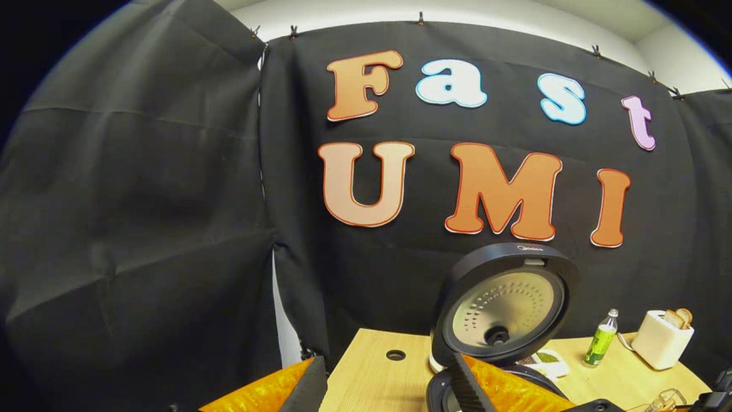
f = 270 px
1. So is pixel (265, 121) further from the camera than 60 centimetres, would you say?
yes
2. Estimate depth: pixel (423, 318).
84.1 centimetres
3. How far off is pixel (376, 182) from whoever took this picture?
87.6 centimetres
